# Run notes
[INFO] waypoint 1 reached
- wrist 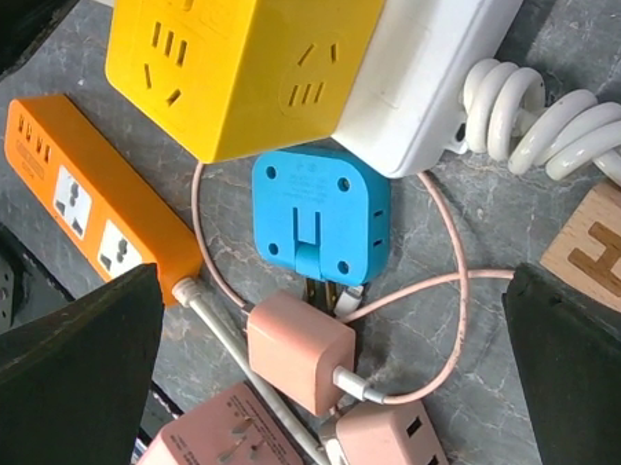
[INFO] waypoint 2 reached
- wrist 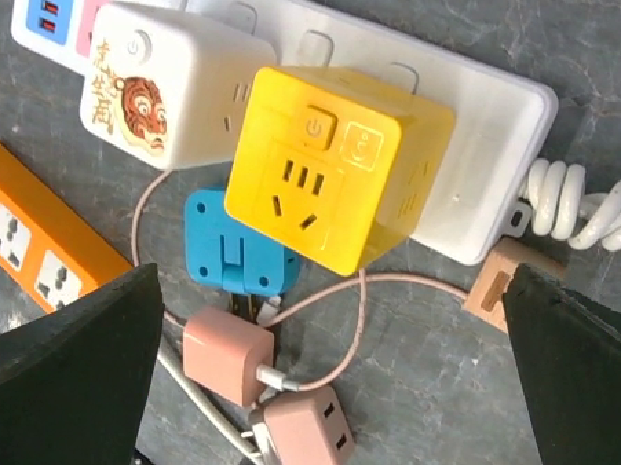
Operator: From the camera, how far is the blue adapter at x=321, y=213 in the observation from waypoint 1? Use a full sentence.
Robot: The distance between the camera and the blue adapter at x=321, y=213 in the observation from waypoint 1 comes out to 253mm.
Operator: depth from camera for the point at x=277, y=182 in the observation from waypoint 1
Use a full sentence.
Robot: Looking through the camera, the point at x=277, y=182 in the observation from waypoint 1 is about 265mm away.
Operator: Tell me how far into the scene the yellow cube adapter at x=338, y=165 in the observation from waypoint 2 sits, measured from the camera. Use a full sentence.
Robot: Measured from the camera, the yellow cube adapter at x=338, y=165 in the observation from waypoint 2 is 200mm away.
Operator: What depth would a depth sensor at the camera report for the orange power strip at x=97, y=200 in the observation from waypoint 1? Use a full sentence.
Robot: Seen from the camera, the orange power strip at x=97, y=200 in the observation from waypoint 1 lies at a depth of 335mm.
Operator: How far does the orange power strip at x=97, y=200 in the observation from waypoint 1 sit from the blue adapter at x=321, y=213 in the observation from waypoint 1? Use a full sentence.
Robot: The estimated distance from the orange power strip at x=97, y=200 in the observation from waypoint 1 to the blue adapter at x=321, y=213 in the observation from waypoint 1 is 148mm.
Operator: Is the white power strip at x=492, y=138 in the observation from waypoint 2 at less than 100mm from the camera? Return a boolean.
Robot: false
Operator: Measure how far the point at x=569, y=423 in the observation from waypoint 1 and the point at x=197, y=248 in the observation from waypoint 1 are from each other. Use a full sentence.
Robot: The point at x=569, y=423 in the observation from waypoint 1 and the point at x=197, y=248 in the observation from waypoint 1 are 250mm apart.
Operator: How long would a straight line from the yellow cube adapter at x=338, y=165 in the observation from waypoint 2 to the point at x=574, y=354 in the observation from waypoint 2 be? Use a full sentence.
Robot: As the crow flies, the yellow cube adapter at x=338, y=165 in the observation from waypoint 2 to the point at x=574, y=354 in the observation from waypoint 2 is 111mm.
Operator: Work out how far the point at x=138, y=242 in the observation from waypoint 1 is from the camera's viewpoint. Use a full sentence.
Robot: The camera is separated from the point at x=138, y=242 in the observation from waypoint 1 by 319mm.
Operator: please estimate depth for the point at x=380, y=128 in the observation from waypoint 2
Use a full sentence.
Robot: The point at x=380, y=128 in the observation from waypoint 2 appears at a camera distance of 189mm.
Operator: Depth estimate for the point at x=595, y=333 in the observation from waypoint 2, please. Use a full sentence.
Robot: The range from the camera to the point at x=595, y=333 in the observation from waypoint 2 is 97mm.
